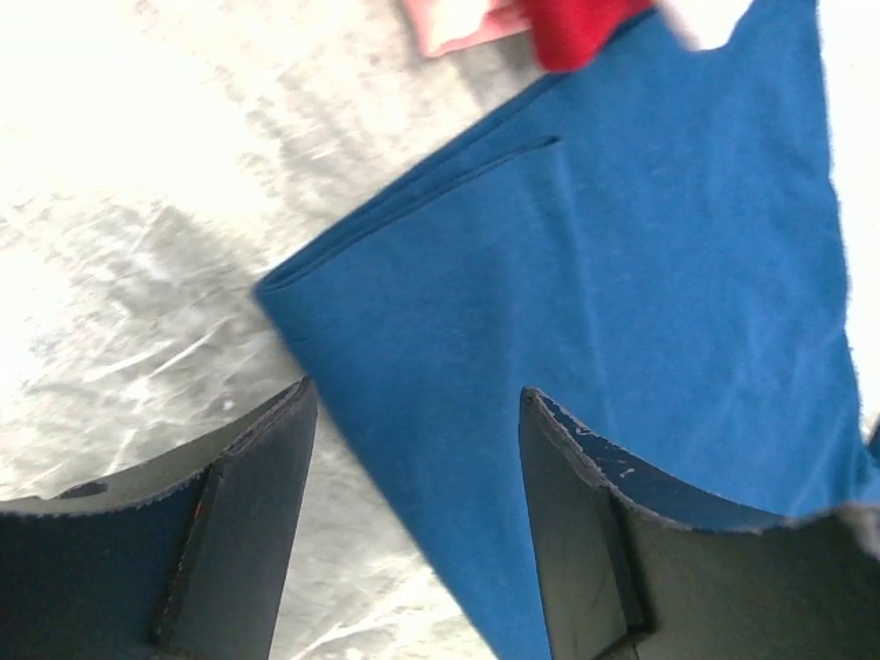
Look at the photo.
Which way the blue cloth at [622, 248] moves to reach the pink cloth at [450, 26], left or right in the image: left.
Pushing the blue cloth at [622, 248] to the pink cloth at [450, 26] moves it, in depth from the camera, closer
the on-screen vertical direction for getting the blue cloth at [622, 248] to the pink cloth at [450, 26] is up
